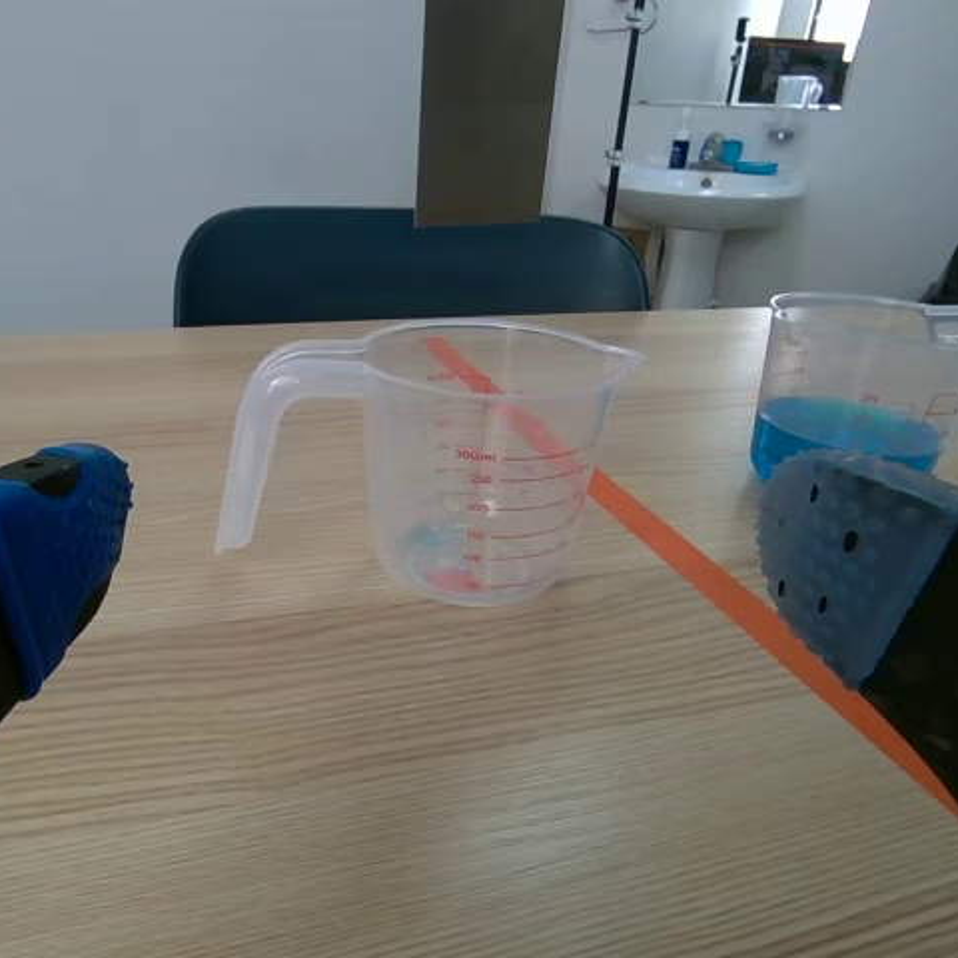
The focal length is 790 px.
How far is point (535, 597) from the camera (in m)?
0.298
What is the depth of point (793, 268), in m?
2.292
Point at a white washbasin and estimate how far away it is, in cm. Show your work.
Pixel: (707, 200)
Endpoints: (619, 194), (793, 201)
Span in the image = sqrt((793 - 619)^2 + (201 - 194)^2) = 174 px
True span: about 45.9 cm
Distance from the camera = focal length * true span / span in the image = 790 * 45.9 / 174 = 208.4 cm
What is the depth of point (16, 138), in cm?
113.5
